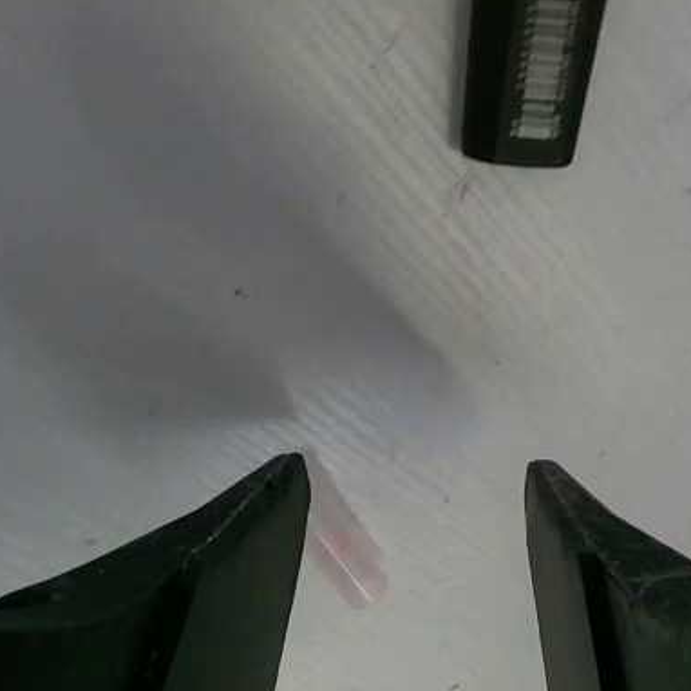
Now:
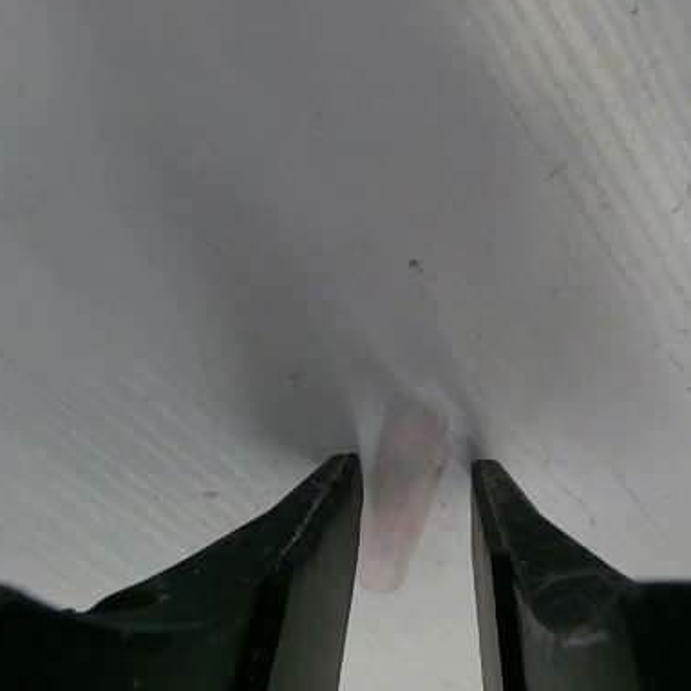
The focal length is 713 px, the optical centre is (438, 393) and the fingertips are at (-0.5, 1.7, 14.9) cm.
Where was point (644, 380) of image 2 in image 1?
[457, 363]
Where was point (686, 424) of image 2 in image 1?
[500, 395]
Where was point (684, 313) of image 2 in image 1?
[474, 299]
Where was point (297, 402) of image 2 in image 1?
[156, 435]
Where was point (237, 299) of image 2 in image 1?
[86, 347]
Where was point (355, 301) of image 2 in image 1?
[193, 333]
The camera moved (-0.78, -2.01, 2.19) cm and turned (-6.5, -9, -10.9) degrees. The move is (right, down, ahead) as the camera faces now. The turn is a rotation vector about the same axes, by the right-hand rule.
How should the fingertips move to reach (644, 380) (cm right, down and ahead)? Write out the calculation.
Match in image 1: (457, 363)
Lens distortion: small
Without the rotation = (457, 363) rotated by (6.5, 9, 10.9) degrees = (584, 295)
Shift in y = 295 - 380 = -85 px
Pixels from centre = 295 - 393 = -98 px
Depth = (focal length × move down - pixels from centre × move ahead) / shift = (713 × (-2.01) - (-98) × 2.19) / (-85) = (-1433.13 - (-214.62)) / (-85) = -1218.51 / (-85) = 14.3 cm
Right of the camera = (x - centre x) × depth / focal length = (644 - 438) × 14.3 / 713 = 4.1 cm
Down from the camera = (y - centre y) × depth / focal length = (380 - 393) × 14.3 / 713 = -0.3 cm
Offset = (right, down, depth) - fingertips = (4.1, -0.3, 14.3) - (-0.5, 1.7, 14.9) = (4.6, -2.0, -0.6) cm
If I closed now, would that point be between the fingertips? maybe
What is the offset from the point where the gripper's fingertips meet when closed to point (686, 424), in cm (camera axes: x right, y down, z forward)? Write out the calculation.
Match in image 1: (500, 395)
Lens distortion: small
Without the rotation = (500, 395) rotated by (6.5, 9, 10.9) degrees = (622, 336)
Shift in y = 336 - 424 = -88 px
Pixels from centre = 336 - 393 = -57 px
Depth = (focal length × move down - pixels from centre × move ahead) / shift = (713 × (-2.01) - (-57) × 2.19) / (-88) = (-1433.13 - (-124.83)) / (-88) = -1308.3 / (-88) = 14.9 cm
Right of the camera = (x - centre x) × depth / focal length = (686 - 438) × 14.9 / 713 = 5.2 cm
Down from the camera = (y - centre y) × depth / focal length = (424 - 393) × 14.9 / 713 = 0.6 cm
Offset = (right, down, depth) - fingertips = (5.2, 0.6, 14.9) - (-0.5, 1.7, 14.9) = (5.7, -1.1, 0.0) cm
If I closed now, would that point be between the fingertips? no
